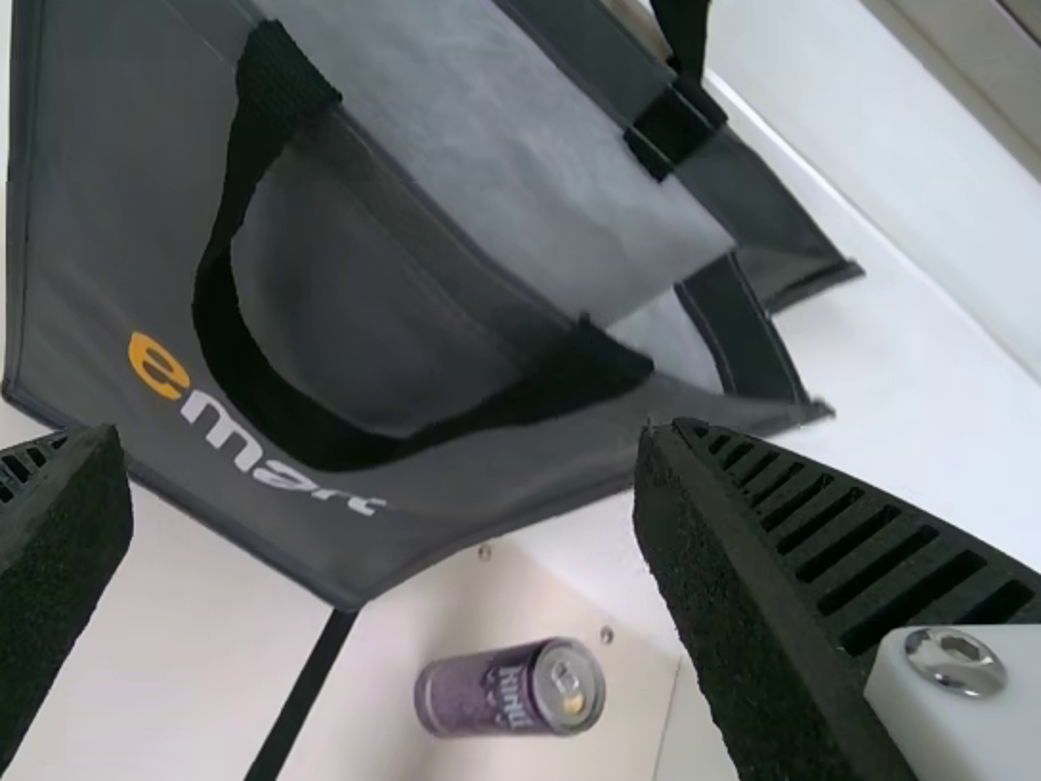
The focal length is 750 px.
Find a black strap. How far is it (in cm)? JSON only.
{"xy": [589, 367], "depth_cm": 21.3}
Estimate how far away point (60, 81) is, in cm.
25.1
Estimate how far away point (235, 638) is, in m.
0.516
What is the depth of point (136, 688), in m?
0.474
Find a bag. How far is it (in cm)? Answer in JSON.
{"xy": [377, 295], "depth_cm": 24.2}
